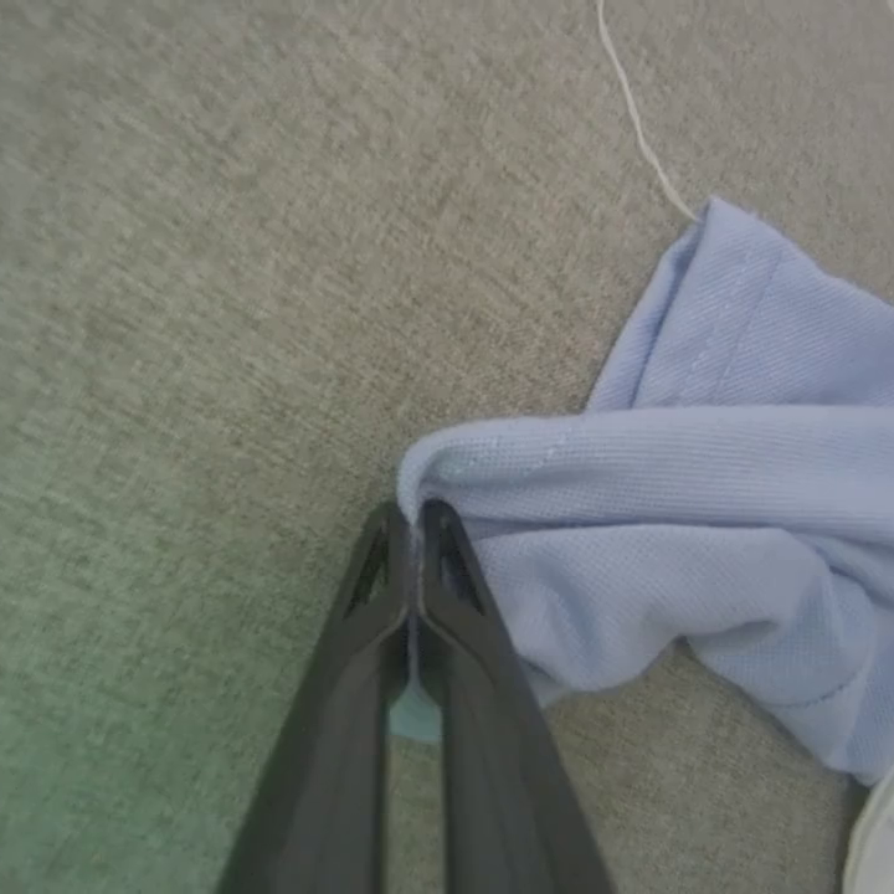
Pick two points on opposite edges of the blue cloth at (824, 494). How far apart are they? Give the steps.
Real size ≈ 9.1 cm
Edges: (769, 711), (875, 298)
Apparent size = √((875 - 769)² + (711 - 298)²) = 426 px
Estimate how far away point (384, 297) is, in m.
0.100
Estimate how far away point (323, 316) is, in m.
0.096
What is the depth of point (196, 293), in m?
0.088
